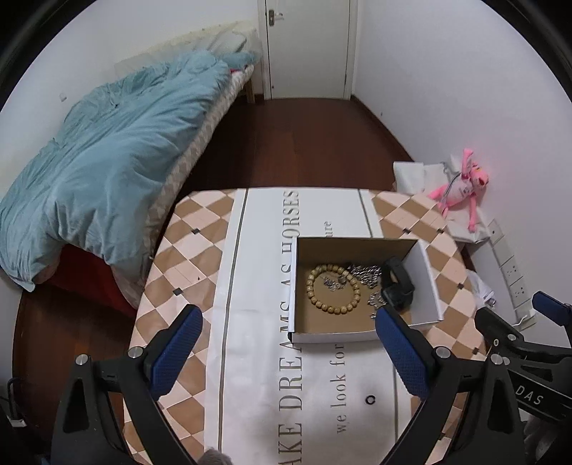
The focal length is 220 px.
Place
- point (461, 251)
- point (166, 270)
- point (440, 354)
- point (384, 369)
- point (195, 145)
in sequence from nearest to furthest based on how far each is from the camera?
1. point (440, 354)
2. point (384, 369)
3. point (166, 270)
4. point (195, 145)
5. point (461, 251)

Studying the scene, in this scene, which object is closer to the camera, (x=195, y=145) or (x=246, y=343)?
(x=246, y=343)

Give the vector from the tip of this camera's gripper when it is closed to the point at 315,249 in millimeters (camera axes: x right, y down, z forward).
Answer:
(37, -27, 161)

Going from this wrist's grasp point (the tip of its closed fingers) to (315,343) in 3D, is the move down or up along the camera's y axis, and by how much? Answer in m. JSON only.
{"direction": "down", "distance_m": 0.094}

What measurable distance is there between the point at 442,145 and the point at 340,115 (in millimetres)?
1117

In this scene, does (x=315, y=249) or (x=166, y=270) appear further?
(x=166, y=270)

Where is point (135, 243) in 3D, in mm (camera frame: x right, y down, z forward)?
(-274, 0, 327)

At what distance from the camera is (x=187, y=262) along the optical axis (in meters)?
0.332

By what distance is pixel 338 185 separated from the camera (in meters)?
1.110

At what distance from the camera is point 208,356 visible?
24.8 cm

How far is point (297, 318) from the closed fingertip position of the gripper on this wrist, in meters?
0.163

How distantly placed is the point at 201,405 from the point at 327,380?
16.5cm

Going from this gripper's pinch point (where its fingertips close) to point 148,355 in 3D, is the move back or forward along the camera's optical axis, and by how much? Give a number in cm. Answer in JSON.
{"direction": "back", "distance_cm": 6.6}

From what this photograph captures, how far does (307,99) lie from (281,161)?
1273 mm

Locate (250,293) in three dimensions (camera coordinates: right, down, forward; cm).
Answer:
(-5.3, 7.1, 30.2)

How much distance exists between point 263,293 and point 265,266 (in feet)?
0.145

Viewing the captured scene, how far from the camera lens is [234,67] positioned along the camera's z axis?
3.931 feet

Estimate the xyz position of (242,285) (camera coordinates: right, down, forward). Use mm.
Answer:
(-66, 61, 310)

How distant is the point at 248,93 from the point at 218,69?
3.472 ft

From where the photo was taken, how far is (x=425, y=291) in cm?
24.0

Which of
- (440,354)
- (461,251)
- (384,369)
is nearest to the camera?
(440,354)

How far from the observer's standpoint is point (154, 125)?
41.7 centimetres

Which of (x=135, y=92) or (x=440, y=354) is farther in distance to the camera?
(x=135, y=92)

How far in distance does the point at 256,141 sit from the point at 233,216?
1.216 meters

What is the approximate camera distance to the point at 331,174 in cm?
116.0

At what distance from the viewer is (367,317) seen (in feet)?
0.905

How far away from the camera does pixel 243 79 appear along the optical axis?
1162 mm
